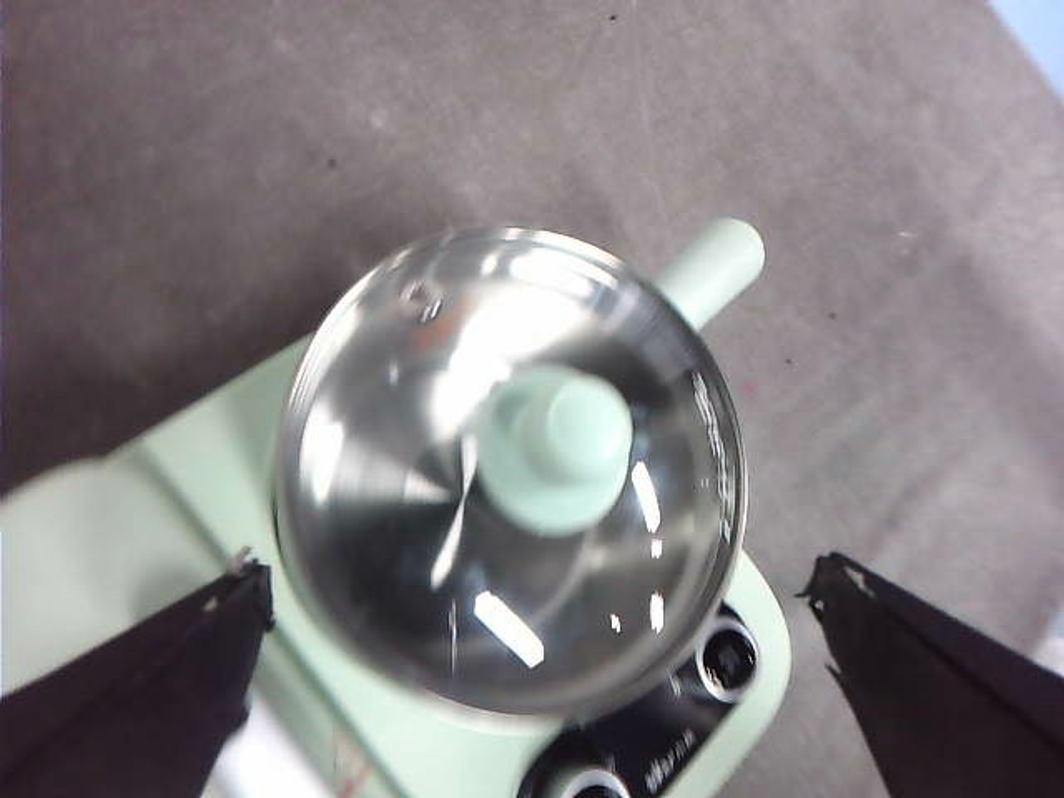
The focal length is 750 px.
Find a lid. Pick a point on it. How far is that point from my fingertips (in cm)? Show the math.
Where the fingertips would meet: at (550, 581), depth ≈ 12.3 cm
Lid: at (514, 492), depth ≈ 21.8 cm
Ahead = object depth - fingertip depth = 21.8 - 12.3 = 9.5 cm
Right of the fingertips ≈ -1.0 cm
Down from the fingertips ≈ -0.3 cm
Distance = √(ahead² + right² + down²) = √(9.5² + (-1.0)² + (-0.3)²) = 9.6 cm
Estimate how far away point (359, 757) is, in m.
0.279
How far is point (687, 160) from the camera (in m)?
0.493
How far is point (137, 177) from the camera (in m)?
0.367
